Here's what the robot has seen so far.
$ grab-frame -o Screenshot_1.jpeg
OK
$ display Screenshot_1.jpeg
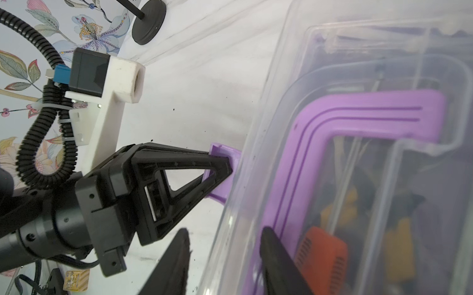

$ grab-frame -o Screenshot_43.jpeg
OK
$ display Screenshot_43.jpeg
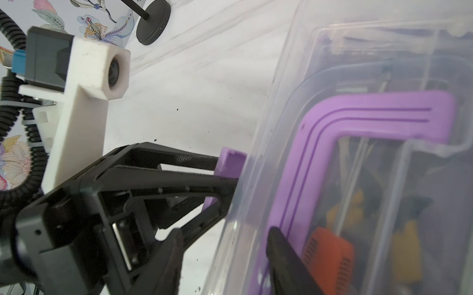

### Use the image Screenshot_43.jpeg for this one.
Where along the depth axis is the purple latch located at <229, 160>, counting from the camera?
~6.3 inches

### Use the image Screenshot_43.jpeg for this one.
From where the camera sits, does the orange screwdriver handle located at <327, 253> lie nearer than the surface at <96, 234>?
yes

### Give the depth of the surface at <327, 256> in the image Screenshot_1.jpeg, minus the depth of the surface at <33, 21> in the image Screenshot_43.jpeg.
-13.3 inches

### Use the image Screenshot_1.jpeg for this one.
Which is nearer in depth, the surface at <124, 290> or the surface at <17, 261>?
the surface at <17, 261>

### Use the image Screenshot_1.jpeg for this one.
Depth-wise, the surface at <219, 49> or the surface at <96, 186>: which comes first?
the surface at <96, 186>

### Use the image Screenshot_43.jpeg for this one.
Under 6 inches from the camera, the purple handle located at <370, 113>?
yes

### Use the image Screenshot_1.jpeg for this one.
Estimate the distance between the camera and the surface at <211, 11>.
~14.0 inches

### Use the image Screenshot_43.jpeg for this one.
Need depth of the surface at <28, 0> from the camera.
~16.3 inches

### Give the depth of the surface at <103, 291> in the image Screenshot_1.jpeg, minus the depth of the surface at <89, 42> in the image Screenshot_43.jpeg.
9.8 inches

